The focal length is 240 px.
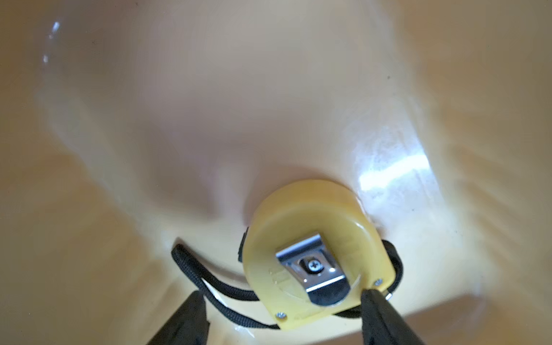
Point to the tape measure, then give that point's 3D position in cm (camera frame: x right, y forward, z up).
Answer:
[314, 252], at (1.4, 9.2, -2.8)

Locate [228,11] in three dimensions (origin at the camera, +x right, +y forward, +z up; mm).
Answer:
(-17, 85, 53)

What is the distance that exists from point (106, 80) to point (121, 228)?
0.064m

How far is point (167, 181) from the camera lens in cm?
11.5

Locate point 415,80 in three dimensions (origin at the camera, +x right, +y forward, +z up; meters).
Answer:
(0.049, 0.084, 0.030)

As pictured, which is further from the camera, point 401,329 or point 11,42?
point 11,42

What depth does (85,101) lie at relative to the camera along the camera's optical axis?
103 millimetres

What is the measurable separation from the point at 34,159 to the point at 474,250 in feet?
0.627

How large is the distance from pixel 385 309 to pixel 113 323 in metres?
0.108

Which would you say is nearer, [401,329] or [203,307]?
[401,329]

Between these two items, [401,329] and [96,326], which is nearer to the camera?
[401,329]

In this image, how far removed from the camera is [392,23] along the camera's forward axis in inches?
3.09

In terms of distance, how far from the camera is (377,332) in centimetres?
7.6

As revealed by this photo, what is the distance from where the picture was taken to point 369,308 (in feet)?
0.275

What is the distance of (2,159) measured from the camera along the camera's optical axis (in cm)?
9.2

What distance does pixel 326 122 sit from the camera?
96mm

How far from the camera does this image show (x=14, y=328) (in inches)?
3.20

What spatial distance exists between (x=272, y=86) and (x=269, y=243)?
0.057 metres
